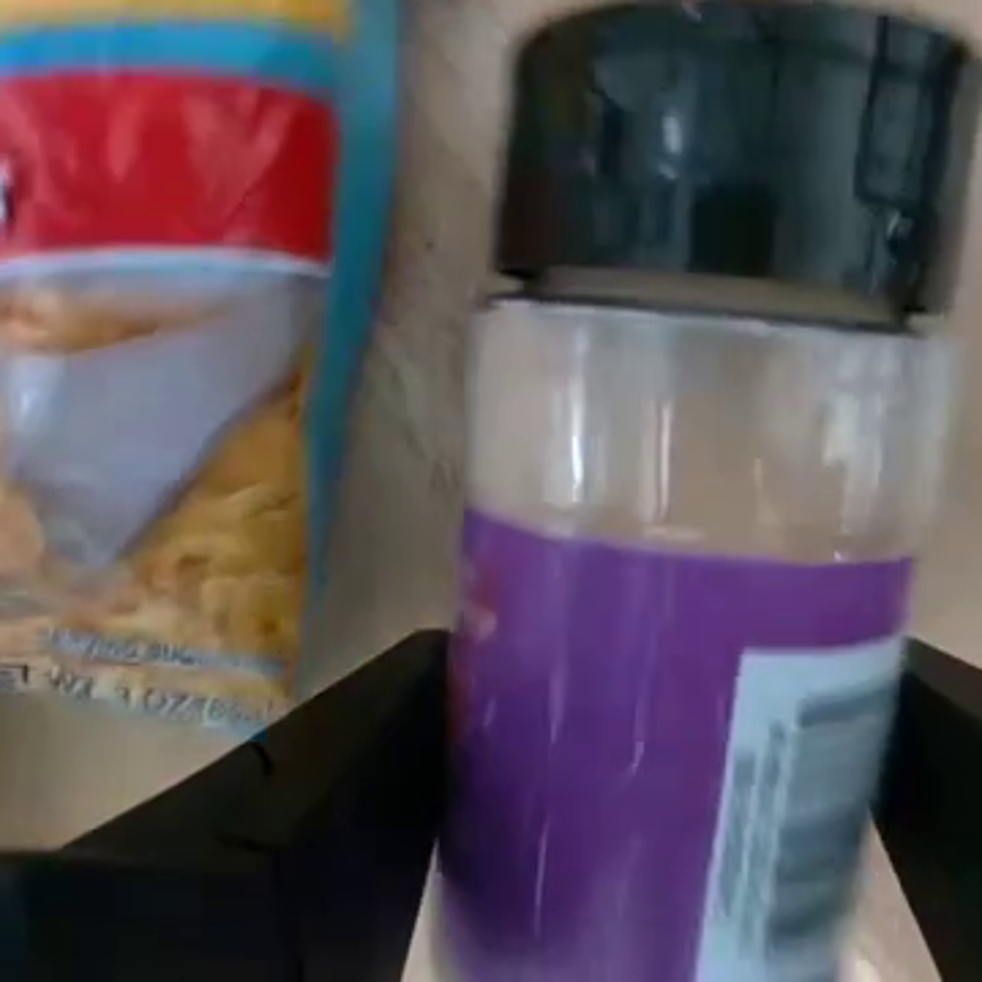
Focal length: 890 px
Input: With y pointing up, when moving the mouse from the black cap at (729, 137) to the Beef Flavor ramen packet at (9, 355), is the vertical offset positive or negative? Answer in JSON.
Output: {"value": "negative"}
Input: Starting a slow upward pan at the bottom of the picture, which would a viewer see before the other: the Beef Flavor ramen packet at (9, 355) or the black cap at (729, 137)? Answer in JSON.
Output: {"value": "the Beef Flavor ramen packet"}
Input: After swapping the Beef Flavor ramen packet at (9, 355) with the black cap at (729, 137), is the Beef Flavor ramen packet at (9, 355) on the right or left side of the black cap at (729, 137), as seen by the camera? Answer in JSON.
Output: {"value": "right"}
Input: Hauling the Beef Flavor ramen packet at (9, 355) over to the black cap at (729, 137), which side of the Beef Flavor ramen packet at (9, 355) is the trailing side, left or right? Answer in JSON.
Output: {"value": "left"}
